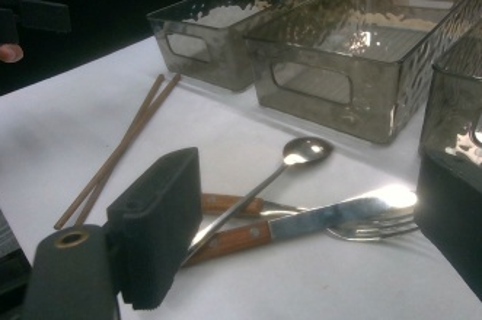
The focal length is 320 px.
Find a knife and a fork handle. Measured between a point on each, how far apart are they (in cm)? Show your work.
Knife: at (261, 233), depth ≈ 20.1 cm
Fork handle: at (219, 202), depth ≈ 22.9 cm
Difference in the image plane ≈ 3.5 cm
Depth difference = 22.9 − 20.1 = 2.8 cm
Straight-line distance = √(difference in the image plane² + depth difference²) = √(3.5² + 2.8²) = 4.5 cm
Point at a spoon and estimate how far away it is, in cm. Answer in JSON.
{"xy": [306, 149], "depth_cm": 27.5}
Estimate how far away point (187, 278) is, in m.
0.197
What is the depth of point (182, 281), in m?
0.195
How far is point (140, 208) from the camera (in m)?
0.069
